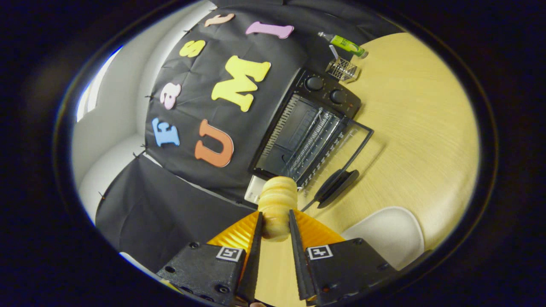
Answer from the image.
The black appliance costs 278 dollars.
How far from the camera would you say pixel [250, 255] is?
about 0.065 m

how far away is the pale ridged bread roll seen at [277, 200] from pixel [197, 229]
about 0.869 m

i need the depth for the pale ridged bread roll seen at [277, 200]
about 0.147 m

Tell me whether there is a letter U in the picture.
Yes, there is a letter U on the black cloth.

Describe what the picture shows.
A fisheye view shows a gripper holding a pale ridged object near a black oven-like appliance on a wooden table, with colorful letters on black cloth beside it.

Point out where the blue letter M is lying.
The letter M is yellow, not blue, and it lies on the black cloth above the orange-red U.

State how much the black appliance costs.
The black appliance costs 278 dollars.

Pixel [192, 107] and pixel [256, 171]: which is further from the camera?
pixel [192, 107]

